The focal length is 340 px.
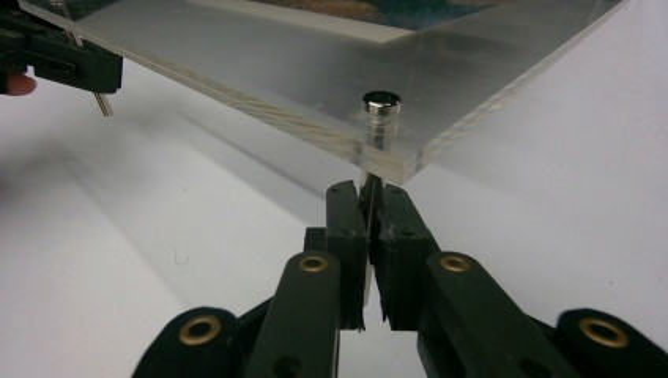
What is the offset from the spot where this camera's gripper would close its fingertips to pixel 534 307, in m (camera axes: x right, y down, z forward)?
(0.074, 0.042, 0.027)

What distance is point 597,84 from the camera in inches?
8.40

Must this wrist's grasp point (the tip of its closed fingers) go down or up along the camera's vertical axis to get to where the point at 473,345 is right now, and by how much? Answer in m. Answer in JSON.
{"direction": "down", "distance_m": 0.017}

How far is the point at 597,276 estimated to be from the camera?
143mm

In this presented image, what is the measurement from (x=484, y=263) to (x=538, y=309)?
27 millimetres

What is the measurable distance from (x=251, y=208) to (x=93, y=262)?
0.307 ft

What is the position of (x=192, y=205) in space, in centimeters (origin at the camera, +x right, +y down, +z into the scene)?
(-8.5, 1.0, 20.7)

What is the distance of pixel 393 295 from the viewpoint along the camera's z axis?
7.4 centimetres

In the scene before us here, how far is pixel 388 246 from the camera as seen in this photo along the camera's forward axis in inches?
3.00

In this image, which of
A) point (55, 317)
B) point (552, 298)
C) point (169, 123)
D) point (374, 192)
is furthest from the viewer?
point (169, 123)

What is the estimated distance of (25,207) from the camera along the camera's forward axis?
23.3cm

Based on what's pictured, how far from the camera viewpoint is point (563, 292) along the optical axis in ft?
0.463

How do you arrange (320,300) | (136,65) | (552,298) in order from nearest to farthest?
(320,300)
(552,298)
(136,65)

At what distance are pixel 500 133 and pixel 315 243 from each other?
0.164 meters

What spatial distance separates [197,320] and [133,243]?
6.57 inches

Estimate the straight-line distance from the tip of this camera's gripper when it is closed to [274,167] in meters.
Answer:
0.115

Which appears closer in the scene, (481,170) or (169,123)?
(481,170)

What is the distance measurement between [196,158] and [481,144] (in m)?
0.185

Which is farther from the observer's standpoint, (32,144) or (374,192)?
(32,144)

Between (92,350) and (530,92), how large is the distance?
0.284m

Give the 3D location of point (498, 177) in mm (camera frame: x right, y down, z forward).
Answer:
(88, -6, 183)

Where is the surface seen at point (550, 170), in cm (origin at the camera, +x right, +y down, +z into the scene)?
(11.5, -0.9, 18.0)

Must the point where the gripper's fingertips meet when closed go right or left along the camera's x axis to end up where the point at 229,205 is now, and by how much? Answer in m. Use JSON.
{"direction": "left", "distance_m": 0.070}

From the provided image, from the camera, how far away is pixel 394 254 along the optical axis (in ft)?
0.240

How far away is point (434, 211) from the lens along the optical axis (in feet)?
0.578

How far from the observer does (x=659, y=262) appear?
0.467ft

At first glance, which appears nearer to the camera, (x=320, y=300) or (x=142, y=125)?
(x=320, y=300)
